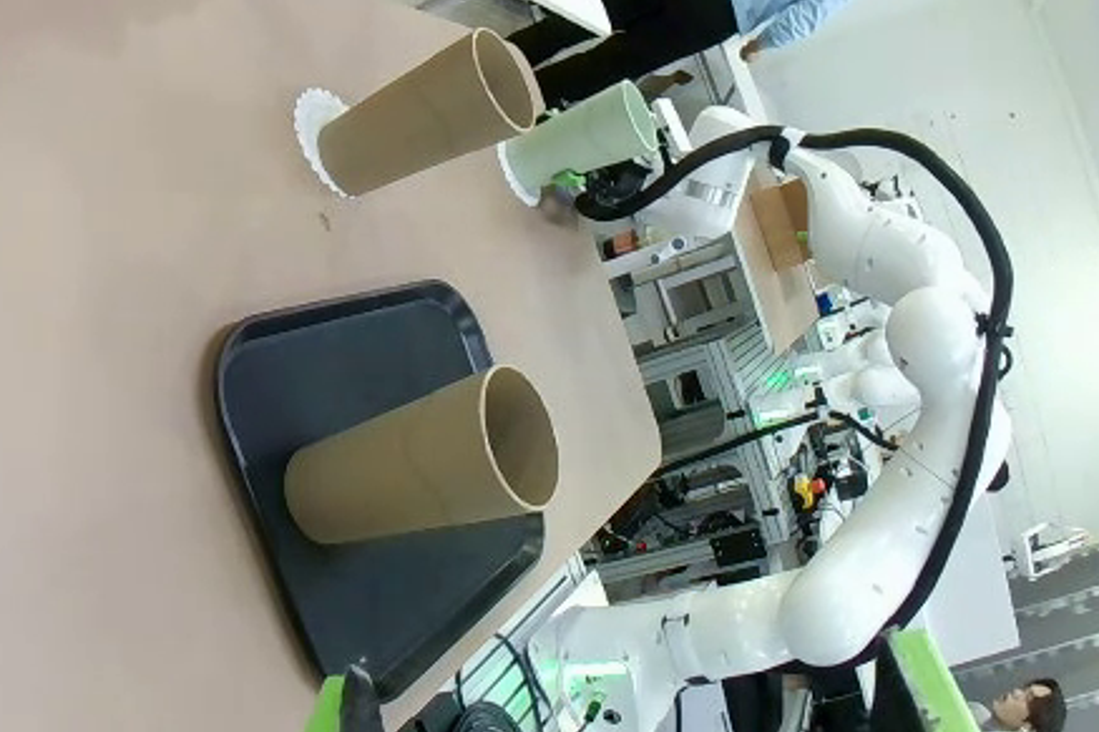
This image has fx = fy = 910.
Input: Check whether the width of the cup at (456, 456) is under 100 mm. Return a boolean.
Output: True
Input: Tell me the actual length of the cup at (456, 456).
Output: Roughly 174 mm
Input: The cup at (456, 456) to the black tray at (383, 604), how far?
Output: Roughly 180 mm
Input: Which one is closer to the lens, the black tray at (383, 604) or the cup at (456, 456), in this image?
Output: The cup
